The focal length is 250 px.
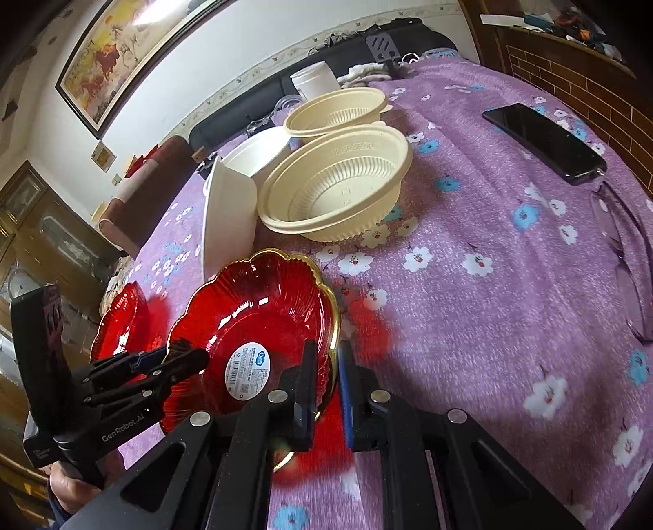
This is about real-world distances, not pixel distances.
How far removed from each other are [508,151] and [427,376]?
0.703 feet

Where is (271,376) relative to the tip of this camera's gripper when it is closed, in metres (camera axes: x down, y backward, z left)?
(0.026, -0.026, 0.035)

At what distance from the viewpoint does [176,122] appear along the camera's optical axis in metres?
1.474

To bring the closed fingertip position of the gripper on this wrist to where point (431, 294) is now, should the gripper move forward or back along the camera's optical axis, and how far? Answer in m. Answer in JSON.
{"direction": "forward", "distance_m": 0.020}

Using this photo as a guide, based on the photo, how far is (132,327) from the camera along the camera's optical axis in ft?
0.805

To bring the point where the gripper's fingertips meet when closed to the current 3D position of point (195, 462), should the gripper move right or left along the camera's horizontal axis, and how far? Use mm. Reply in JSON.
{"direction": "left", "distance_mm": 36}

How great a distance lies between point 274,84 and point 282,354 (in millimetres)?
1618

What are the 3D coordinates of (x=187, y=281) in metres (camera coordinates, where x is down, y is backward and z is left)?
(-0.001, -0.313, 0.188)

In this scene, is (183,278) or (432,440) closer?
(432,440)

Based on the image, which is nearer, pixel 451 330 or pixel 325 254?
pixel 451 330

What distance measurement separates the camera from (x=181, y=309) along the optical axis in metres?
0.281

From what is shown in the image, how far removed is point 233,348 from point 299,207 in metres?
0.154

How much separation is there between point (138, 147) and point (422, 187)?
99.94 inches

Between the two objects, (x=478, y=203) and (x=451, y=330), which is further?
(x=478, y=203)

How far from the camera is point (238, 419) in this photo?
6.7 centimetres

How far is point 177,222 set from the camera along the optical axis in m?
0.486

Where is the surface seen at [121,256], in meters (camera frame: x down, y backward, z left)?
(-0.320, -2.405, 2.527)

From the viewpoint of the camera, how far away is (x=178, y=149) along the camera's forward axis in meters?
1.528

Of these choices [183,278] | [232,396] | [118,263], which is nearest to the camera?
[232,396]

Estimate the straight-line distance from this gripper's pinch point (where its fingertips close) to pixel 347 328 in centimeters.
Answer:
4.1

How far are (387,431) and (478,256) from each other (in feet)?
0.439

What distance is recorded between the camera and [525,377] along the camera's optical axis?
0.093 metres

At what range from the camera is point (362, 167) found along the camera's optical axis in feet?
0.808

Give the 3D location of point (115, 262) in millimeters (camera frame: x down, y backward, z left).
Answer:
(-256, -2533, 2804)

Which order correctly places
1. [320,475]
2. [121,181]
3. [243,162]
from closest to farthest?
[320,475] < [243,162] < [121,181]

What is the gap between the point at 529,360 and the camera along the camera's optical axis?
0.315 ft

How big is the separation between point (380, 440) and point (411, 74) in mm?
616
